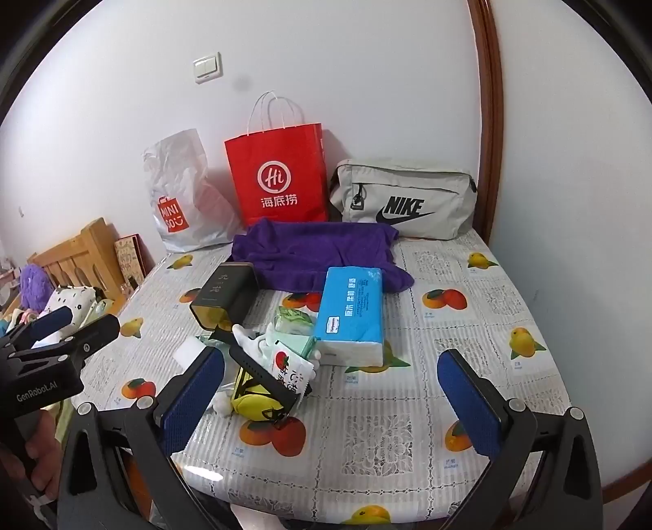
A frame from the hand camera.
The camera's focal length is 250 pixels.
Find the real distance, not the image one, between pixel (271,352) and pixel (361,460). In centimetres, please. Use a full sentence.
The direct distance between pixel (271,352) and pixel (361,460) works out to 17.1 centimetres.
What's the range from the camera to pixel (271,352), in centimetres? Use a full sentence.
In this image, the depth of pixel (271,352) is roughly 30.0 centimetres.
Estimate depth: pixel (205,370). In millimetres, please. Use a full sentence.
Along the camera's viewing axis, pixel (205,370) is 87 millimetres out.
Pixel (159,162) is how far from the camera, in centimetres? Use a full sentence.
In this image, the depth of pixel (159,162) is roughly 44.9 centimetres.
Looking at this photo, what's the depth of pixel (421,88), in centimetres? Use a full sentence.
Looking through the camera, pixel (421,88) is about 51.5 centimetres away.
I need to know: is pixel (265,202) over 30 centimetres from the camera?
Yep
